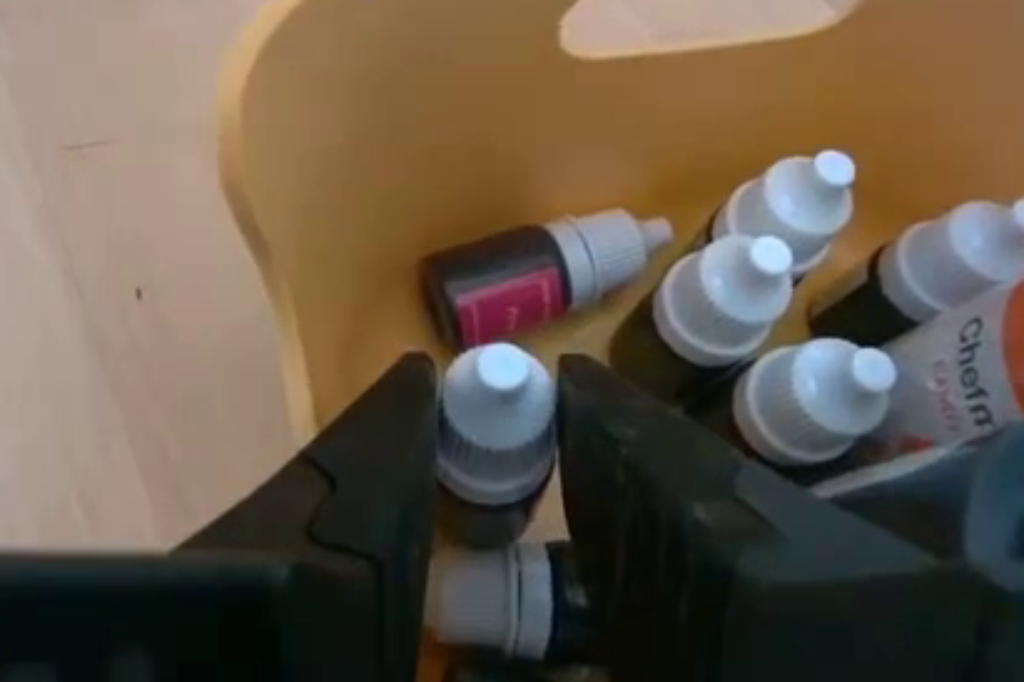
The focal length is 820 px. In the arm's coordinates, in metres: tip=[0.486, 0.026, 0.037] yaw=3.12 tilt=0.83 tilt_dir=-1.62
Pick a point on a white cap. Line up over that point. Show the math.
White cap: at (497, 424)
Going straight down, the gripper lands at: (496, 414)
Gap right in the picture ≈ -0.001 m
Gap up in the picture ≈ -0.004 m
Picture right, in the arm's axes = (cos(yaw), sin(yaw)) = (cos(3.12), sin(3.12)) = (-1.000, 0.022)
Picture up, in the arm's axes = (-sin(yaw), cos(yaw)) = (-0.022, -1.000)
Move = gap right * picture right + gap up * picture up = -0.001 * (-1.000, 0.022) + (-0.004) * (-0.022, -1.000) = (0.001, 0.004) m
Goal = tip + move = (0.486, 0.026) + (0.001, 0.004) = (0.487, 0.030) m
Length of the move = sqrt(0.001^2 + 0.004^2) = 0.004 m
Lined up before moving (within 0.02 m)? 0.004 < 0.02, so yes
